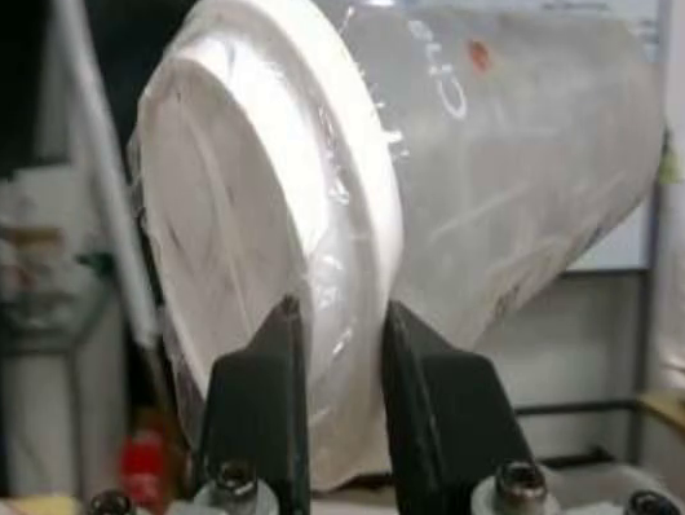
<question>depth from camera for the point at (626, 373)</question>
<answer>Approx. 3.01 metres</answer>
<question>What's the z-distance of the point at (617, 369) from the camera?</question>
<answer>Approx. 2.99 metres</answer>
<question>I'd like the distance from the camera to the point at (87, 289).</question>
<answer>Approx. 1.94 metres</answer>
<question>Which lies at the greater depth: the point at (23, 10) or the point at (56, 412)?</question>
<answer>The point at (56, 412)</answer>
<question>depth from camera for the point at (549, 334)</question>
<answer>Approx. 2.87 metres</answer>
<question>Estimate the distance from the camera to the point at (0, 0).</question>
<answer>Approx. 0.91 metres</answer>
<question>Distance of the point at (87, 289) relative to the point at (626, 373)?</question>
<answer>Approx. 2.41 metres</answer>
